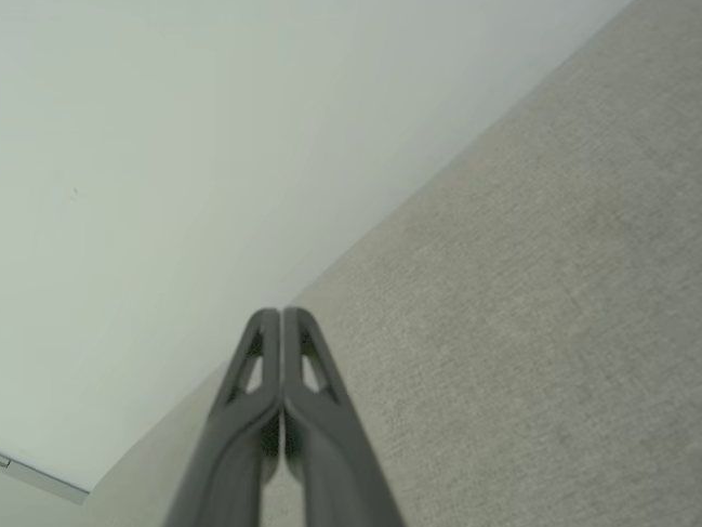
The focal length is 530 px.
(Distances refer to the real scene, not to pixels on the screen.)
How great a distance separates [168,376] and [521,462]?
0.733 m

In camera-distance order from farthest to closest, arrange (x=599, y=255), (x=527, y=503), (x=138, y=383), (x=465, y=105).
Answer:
(x=138, y=383) > (x=465, y=105) > (x=599, y=255) > (x=527, y=503)

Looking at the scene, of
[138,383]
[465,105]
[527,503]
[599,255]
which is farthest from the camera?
[138,383]

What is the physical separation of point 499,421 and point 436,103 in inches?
18.05

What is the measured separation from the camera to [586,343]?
0.799 feet

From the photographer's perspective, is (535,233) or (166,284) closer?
(535,233)

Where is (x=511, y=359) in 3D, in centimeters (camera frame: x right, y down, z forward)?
(7.7, 4.7, 26.7)

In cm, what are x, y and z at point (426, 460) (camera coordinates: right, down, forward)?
(3.7, 9.8, 26.5)

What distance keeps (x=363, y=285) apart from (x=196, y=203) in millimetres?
343

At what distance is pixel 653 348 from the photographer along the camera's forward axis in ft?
0.723

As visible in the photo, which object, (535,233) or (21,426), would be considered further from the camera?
(21,426)

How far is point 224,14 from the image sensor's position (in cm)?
56.9

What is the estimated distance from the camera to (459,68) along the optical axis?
61.2 cm

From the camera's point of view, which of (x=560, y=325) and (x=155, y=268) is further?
(x=155, y=268)

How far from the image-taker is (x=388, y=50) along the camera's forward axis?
598mm

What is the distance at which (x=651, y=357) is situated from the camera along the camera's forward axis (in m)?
0.219

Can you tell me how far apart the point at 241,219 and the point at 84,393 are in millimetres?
469

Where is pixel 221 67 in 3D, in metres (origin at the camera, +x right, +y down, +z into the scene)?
(-0.147, -0.221, 0.596)

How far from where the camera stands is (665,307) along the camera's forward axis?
228 millimetres

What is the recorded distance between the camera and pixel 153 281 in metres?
0.745

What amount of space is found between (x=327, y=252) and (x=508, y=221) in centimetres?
40.9

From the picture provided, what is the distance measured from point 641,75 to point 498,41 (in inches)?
11.49

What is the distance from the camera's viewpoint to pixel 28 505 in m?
1.002
